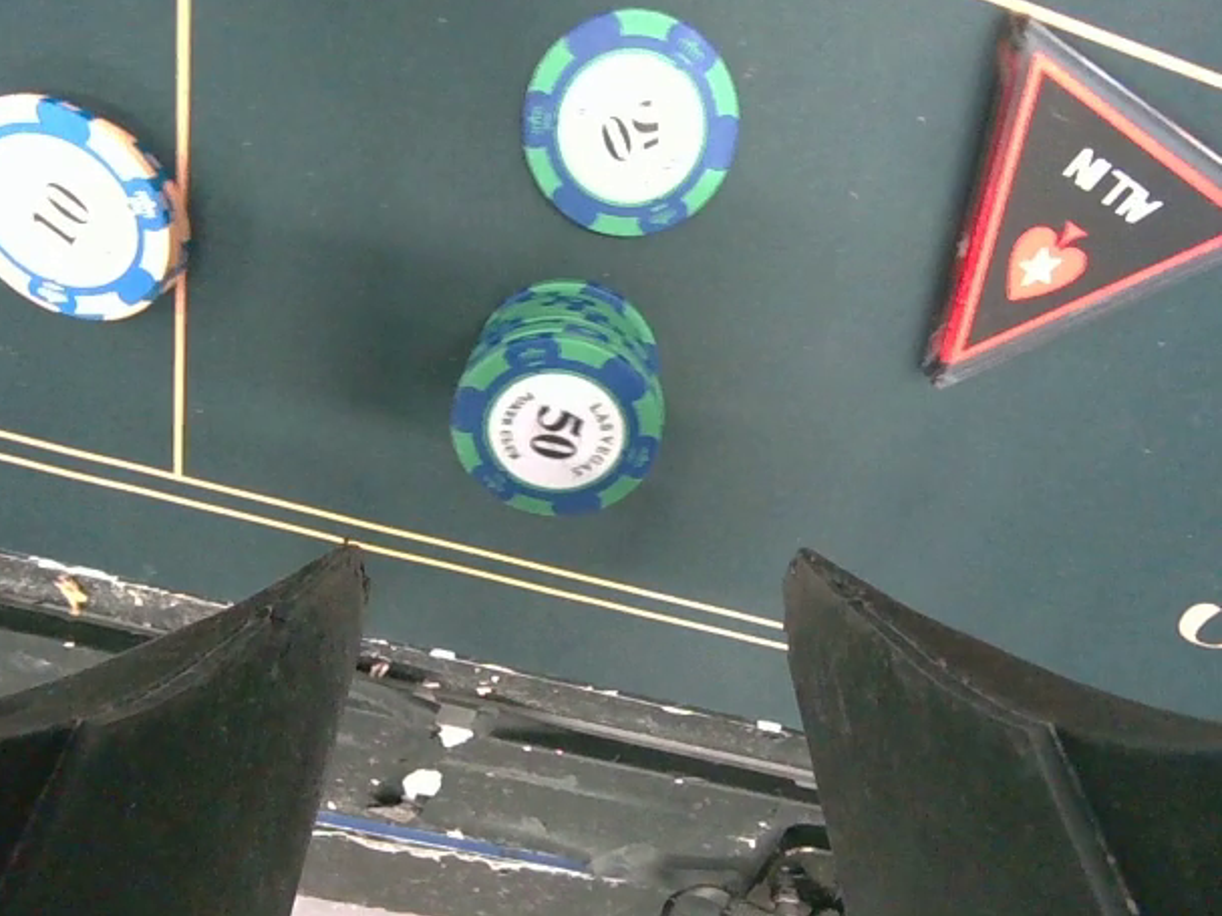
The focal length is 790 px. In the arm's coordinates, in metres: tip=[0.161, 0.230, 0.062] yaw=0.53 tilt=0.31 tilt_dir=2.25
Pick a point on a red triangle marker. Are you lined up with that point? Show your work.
Red triangle marker: at (1072, 206)
Where the gripper would land: (575, 516)
Gap right in the image ≈ 0.092 m
Gap up in the image ≈ 0.060 m
Image right, in the arm's axes = (cos(yaw), sin(yaw)) = (cos(0.53), sin(0.53)) = (0.863, 0.506)
Image up, in the arm's axes = (-sin(yaw), cos(yaw)) = (-0.506, 0.863)
Move = gap right × image right + gap up × image up = 0.092 × (0.863, 0.506) + 0.060 × (-0.506, 0.863) = (0.049, 0.098) m
Target = tip + move = (0.161, 0.230) + (0.049, 0.098) = (0.210, 0.328) m
Distance to move = √(0.049² + 0.098²) = 0.110 m
Lined up (within 0.02 m)? 0.110 ≥ 0.02, so no
